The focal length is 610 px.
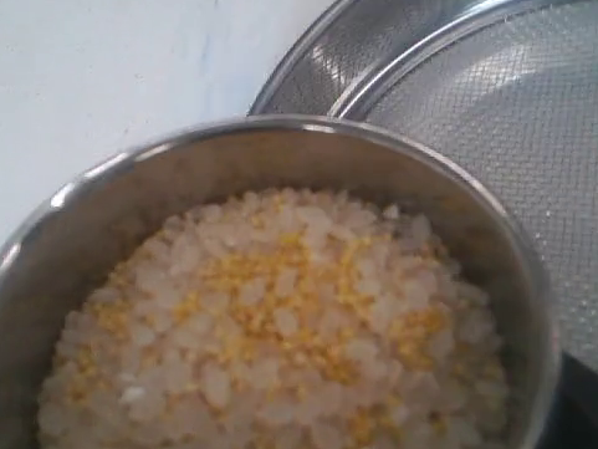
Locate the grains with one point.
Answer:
[275, 351]

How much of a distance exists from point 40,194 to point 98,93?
0.072 meters

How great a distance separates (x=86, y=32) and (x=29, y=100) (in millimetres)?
64

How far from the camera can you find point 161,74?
346 millimetres

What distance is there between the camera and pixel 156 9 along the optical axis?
37.2cm

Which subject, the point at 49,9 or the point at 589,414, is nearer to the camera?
the point at 589,414

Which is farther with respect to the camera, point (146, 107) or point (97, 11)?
point (97, 11)

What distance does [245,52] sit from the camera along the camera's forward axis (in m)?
0.314

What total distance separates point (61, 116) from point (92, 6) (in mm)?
87

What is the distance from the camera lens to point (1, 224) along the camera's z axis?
0.386m

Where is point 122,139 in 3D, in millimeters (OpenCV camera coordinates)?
(-101, -48, 345)

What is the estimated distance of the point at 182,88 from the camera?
33.1 centimetres

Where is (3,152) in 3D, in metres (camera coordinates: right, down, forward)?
(-0.206, -0.050, 0.417)

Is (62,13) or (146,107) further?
(62,13)

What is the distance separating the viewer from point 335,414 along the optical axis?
3.13 inches

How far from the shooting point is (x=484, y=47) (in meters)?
0.230

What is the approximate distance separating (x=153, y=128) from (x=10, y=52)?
21.4 cm

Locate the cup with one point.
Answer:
[249, 139]

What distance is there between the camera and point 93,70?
1.271ft
